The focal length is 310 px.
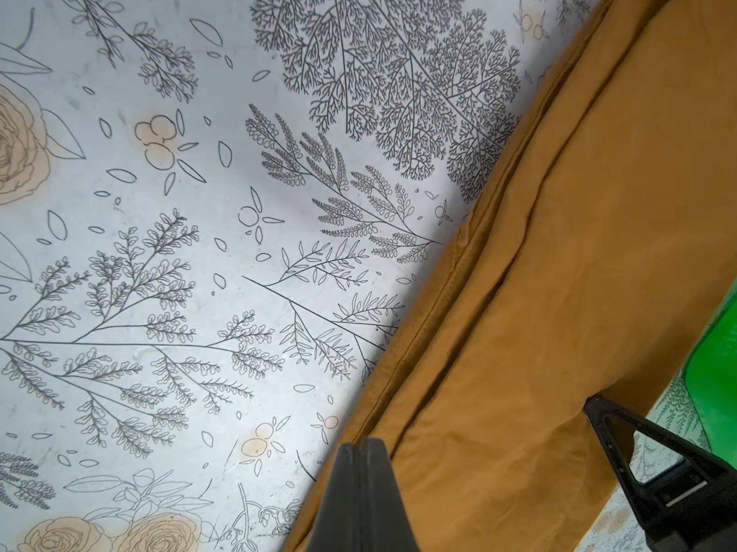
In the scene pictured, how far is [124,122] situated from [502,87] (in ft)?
0.566

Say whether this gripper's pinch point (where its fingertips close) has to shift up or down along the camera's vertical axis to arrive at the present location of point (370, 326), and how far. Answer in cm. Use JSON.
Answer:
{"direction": "up", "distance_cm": 2.4}

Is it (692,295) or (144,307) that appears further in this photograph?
(692,295)

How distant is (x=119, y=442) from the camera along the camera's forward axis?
0.447 feet

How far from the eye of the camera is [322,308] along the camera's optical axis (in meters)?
0.159

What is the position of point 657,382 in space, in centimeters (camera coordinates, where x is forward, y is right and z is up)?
(26.8, 23.8, -8.3)

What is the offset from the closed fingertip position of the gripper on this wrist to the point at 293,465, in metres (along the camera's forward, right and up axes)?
(0.082, -0.039, -0.052)

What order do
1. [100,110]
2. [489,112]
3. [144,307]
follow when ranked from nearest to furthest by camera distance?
[100,110], [144,307], [489,112]

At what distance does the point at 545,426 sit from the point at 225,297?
239mm

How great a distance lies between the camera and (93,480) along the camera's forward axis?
5.36 inches

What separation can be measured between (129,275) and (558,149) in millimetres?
215

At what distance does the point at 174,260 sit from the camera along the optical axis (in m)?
0.126

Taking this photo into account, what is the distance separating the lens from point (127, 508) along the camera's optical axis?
146 mm

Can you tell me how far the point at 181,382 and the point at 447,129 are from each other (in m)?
0.173

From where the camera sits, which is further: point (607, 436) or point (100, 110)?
point (607, 436)

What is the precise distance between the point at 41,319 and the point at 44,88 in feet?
0.256

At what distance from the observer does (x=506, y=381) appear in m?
0.204

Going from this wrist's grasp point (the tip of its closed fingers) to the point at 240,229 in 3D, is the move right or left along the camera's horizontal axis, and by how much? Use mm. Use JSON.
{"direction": "left", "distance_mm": 52}

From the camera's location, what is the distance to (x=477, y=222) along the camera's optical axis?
170mm

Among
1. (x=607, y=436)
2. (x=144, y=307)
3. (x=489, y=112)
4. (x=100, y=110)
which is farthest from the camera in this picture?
(x=607, y=436)

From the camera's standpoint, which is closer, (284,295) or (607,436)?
(284,295)

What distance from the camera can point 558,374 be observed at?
0.734 feet

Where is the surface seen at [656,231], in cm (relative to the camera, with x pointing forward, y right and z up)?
(21.0, 18.6, 2.7)

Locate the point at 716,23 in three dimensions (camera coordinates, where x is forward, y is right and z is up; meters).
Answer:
(0.182, 0.194, 0.133)

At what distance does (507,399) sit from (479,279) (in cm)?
8.7

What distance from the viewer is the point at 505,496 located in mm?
247

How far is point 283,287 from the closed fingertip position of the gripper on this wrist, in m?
0.078
